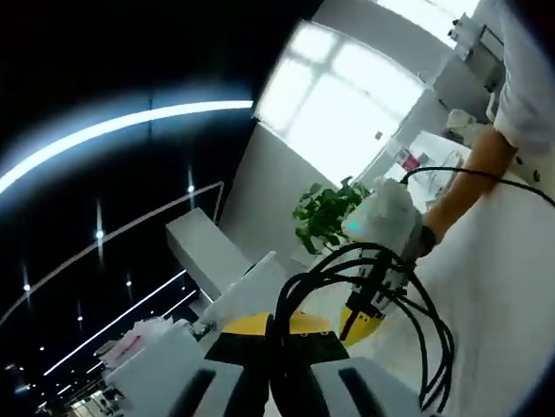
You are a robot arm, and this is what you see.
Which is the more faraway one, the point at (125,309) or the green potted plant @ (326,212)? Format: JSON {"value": "point at (125,309)"}
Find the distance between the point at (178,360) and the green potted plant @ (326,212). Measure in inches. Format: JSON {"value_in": 32.9}
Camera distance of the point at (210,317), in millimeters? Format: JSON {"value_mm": 604}
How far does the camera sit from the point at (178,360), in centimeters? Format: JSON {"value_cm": 44.9}
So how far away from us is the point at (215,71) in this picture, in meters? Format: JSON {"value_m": 1.947}
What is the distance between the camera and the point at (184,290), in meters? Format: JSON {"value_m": 4.867}
